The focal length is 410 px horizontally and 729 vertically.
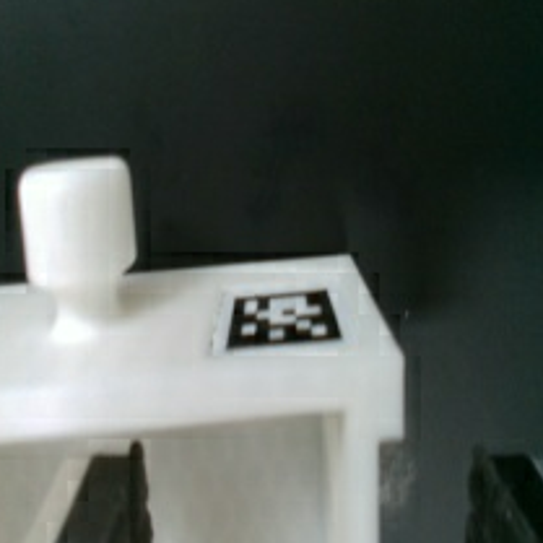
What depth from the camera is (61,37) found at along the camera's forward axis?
3.82 inches

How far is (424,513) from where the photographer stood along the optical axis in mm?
116

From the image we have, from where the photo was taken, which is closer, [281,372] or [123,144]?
[281,372]

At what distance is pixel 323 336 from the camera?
0.230 ft

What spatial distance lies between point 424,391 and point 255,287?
2.03 inches

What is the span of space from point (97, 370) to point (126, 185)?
22mm

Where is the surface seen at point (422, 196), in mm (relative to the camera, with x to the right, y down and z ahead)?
(38, -11, 103)

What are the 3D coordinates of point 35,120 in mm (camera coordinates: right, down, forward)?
(-57, -20, 100)

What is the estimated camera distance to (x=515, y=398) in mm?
111

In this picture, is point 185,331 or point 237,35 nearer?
point 185,331

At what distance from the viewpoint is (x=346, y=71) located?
0.098 metres

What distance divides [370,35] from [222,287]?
4.8 cm

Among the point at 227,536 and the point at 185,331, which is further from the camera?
the point at 227,536

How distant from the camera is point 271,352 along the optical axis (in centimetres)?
6.7

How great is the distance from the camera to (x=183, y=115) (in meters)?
0.100

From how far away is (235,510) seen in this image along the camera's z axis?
4.47 inches

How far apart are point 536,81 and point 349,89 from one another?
1.79 inches

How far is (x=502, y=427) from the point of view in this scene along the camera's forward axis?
0.112 meters

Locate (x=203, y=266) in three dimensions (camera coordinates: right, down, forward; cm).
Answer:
(-1.7, -0.1, 10.5)

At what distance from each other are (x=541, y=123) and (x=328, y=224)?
5.4 centimetres

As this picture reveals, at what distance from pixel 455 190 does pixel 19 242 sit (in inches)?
4.32
